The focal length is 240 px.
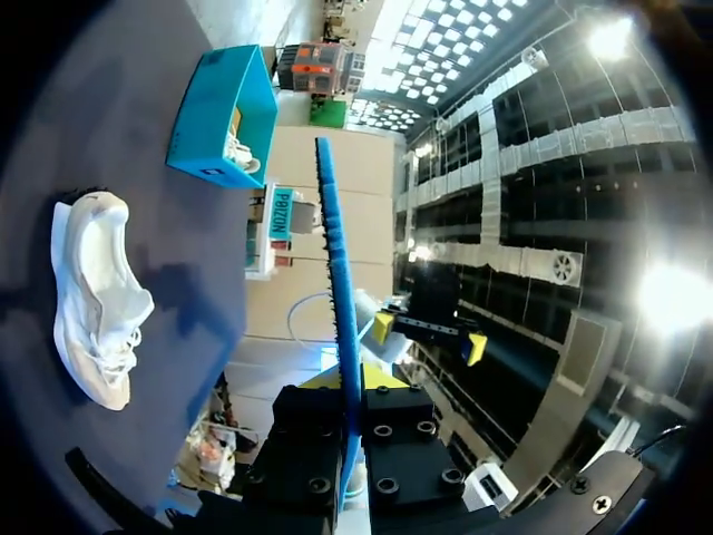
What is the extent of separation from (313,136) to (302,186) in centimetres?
65.0

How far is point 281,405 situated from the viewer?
0.240ft

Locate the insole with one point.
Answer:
[337, 302]

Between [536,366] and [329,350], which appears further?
[536,366]

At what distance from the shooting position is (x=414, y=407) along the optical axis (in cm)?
6.3

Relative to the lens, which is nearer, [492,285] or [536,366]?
[536,366]

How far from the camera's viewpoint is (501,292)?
4.42m

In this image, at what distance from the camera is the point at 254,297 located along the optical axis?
217.8 centimetres

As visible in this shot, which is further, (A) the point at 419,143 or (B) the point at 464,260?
(A) the point at 419,143

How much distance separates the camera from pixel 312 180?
7.767 ft

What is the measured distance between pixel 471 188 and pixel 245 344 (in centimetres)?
587.0

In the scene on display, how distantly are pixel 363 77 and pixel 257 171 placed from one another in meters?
3.48

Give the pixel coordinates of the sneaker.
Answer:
(98, 294)

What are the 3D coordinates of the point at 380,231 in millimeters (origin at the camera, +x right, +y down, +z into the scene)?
(278, -446, 2481)

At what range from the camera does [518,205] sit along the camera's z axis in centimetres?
399.6

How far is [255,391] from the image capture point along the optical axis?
2.25 m

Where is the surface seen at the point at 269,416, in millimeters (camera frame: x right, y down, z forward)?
(-1009, 1692, 2283)

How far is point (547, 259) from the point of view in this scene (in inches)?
127.47

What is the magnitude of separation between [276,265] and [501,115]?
19.230ft
